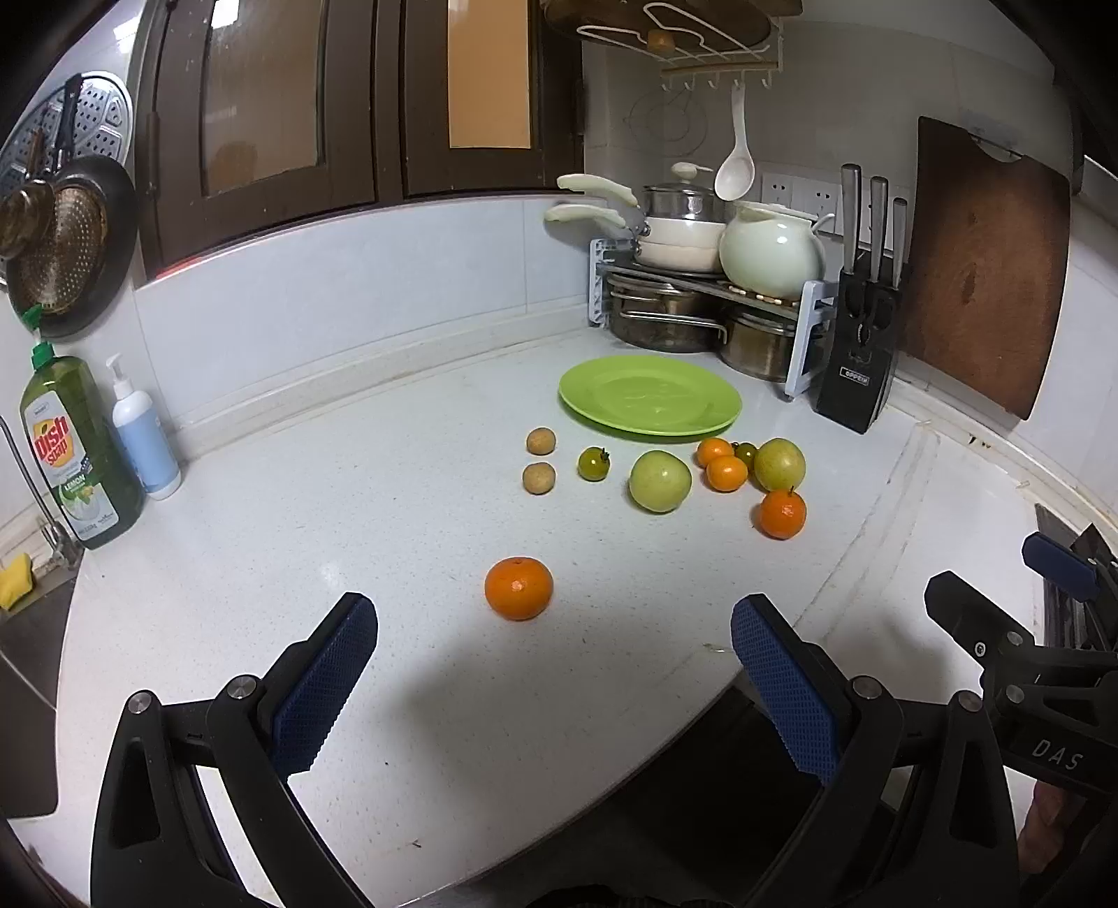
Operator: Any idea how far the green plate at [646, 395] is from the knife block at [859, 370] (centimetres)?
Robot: roughly 28.9 cm
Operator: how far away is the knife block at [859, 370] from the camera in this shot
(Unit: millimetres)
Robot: Around 434 mm.
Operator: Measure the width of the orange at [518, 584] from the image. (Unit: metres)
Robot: Looks like 0.042 m.
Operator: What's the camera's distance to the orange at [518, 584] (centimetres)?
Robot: Around 25.2 cm.
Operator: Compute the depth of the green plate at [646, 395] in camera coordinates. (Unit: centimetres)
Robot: Approximately 52.3 cm.
